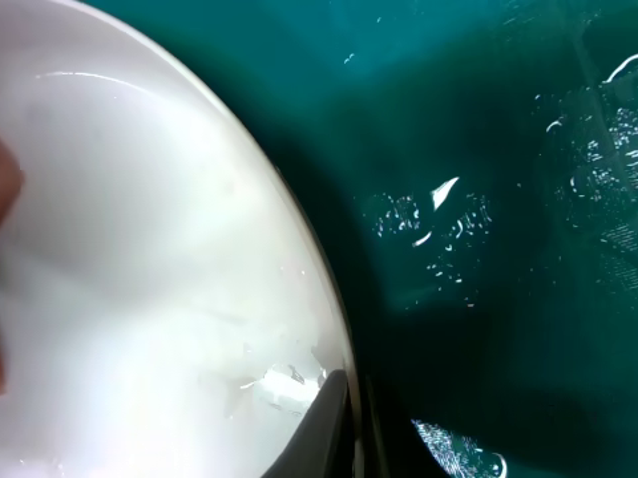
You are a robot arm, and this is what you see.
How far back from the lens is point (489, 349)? 8.7 cm, roughly.
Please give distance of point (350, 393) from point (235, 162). About 5.7 cm, straight-line.
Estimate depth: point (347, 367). Roughly 9.4 cm.
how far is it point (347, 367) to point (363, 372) About 0.7 cm apart.
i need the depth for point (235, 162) It's about 10.2 cm away.
